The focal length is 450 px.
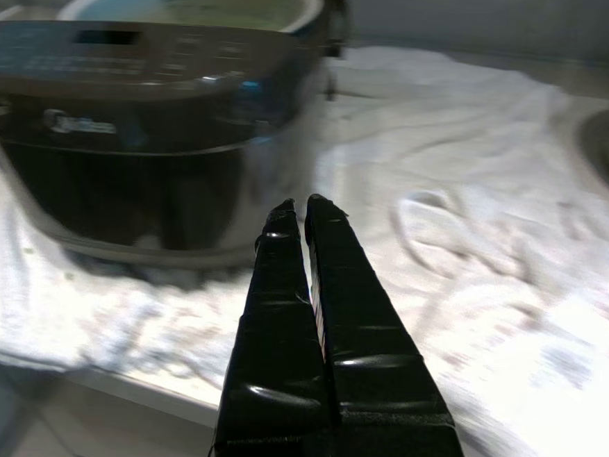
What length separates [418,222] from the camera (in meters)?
0.42

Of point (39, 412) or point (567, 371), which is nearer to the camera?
point (567, 371)

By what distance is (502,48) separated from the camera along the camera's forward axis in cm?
69.5

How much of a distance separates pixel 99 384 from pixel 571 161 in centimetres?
55.3

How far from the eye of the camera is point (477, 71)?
65.0cm

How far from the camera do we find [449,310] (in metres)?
0.35

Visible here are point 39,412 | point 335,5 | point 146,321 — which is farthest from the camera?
point 39,412

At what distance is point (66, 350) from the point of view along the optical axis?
33.3 cm

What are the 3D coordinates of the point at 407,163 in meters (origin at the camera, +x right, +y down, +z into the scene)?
(0.112, -0.073, 0.513)

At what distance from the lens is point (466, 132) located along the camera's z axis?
0.55 meters

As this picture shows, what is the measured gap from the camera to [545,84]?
25.66 inches

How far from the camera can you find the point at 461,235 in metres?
0.41

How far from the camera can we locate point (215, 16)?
514 millimetres

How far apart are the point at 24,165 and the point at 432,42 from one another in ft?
2.05

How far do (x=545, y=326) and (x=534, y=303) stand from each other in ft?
0.07

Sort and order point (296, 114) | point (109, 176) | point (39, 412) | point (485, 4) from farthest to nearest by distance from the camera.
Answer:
point (485, 4) > point (39, 412) > point (296, 114) > point (109, 176)

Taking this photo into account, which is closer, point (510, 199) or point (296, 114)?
point (296, 114)

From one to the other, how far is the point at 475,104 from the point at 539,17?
200 millimetres

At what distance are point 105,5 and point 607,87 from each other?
0.67 meters

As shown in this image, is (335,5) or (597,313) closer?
(597,313)

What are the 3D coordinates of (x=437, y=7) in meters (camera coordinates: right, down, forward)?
(0.194, -0.327, 0.681)

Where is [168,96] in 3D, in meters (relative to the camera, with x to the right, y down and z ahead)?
(-0.078, -0.075, 0.249)

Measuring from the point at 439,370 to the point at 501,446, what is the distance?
56 mm
